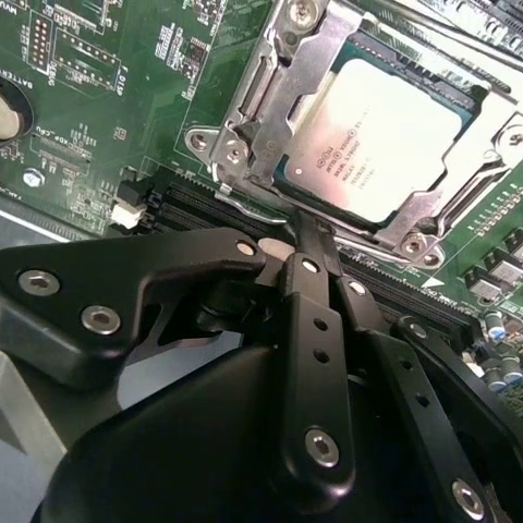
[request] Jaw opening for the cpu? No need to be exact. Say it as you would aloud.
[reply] Four centimetres.
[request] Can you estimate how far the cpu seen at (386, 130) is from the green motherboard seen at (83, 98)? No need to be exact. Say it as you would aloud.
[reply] Ten centimetres.
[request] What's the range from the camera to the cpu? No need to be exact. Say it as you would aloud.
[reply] Thirteen centimetres.
